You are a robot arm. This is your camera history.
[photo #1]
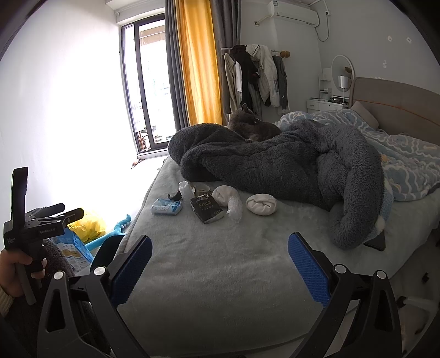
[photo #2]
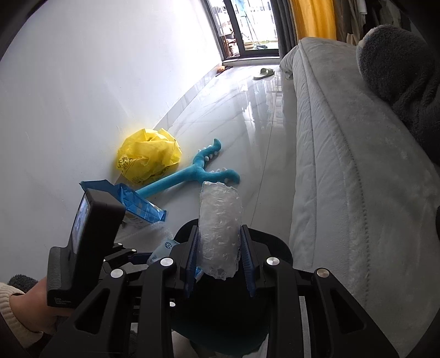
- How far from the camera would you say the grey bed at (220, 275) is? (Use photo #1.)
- about 0.25 metres
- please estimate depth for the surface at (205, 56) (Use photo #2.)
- about 1.37 metres
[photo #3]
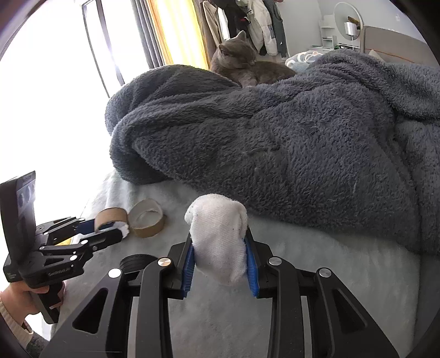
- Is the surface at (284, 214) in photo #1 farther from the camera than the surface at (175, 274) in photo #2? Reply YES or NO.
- YES
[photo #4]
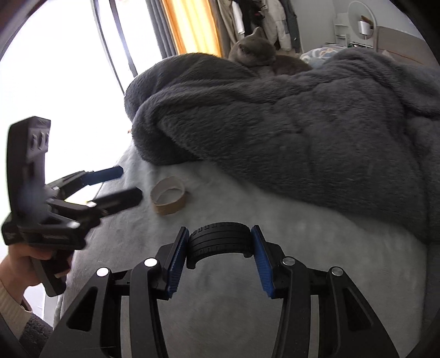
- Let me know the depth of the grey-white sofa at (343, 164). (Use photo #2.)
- about 0.14 metres
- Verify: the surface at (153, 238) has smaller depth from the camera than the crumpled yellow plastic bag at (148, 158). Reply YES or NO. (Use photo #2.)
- YES
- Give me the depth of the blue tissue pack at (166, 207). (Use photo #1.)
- about 0.40 metres
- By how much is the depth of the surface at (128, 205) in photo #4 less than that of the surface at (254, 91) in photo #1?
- 1.67 metres
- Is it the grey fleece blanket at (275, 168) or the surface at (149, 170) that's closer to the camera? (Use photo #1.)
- the grey fleece blanket at (275, 168)
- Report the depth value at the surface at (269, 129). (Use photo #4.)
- about 0.17 metres
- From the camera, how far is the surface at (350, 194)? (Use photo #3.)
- about 0.11 metres
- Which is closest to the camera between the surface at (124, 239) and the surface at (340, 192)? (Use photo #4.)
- the surface at (340, 192)
